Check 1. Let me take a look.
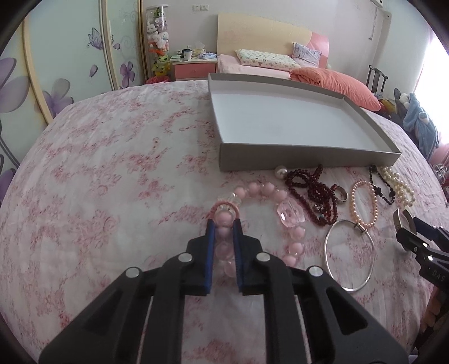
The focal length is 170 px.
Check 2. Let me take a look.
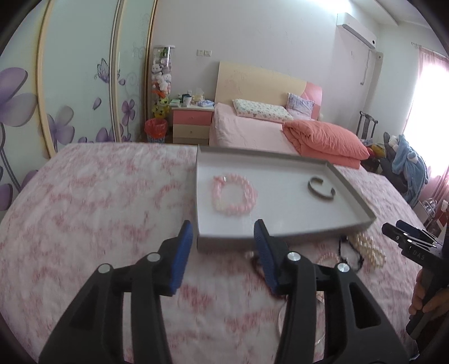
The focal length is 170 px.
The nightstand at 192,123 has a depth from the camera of 184 cm.
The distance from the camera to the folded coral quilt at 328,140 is 108 cm.
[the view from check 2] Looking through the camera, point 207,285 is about 16 cm away.
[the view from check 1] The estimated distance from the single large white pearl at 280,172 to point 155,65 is 209 cm.
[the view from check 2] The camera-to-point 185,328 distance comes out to 12 cm.
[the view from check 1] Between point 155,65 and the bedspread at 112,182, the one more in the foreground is the bedspread at 112,182.
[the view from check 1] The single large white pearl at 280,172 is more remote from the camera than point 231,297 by 6 cm.
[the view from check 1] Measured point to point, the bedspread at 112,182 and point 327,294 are 19 cm apart.
